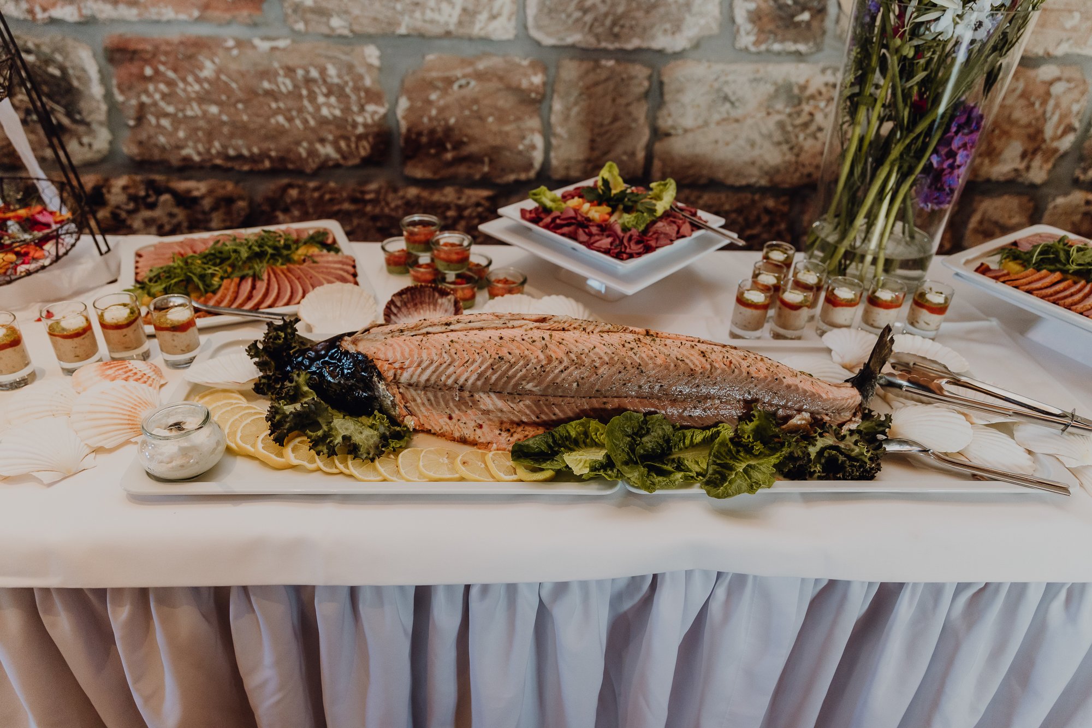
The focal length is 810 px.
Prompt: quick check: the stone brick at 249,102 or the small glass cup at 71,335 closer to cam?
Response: The small glass cup

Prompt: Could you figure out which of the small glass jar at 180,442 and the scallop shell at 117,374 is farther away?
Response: The scallop shell

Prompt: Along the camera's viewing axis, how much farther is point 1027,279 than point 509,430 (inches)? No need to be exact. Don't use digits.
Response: Eight inches

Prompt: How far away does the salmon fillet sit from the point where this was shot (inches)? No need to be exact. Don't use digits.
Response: Thirty inches

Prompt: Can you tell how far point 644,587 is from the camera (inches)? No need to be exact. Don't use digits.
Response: Twenty-nine inches

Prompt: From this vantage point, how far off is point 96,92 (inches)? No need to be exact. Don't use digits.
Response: Forty-six inches

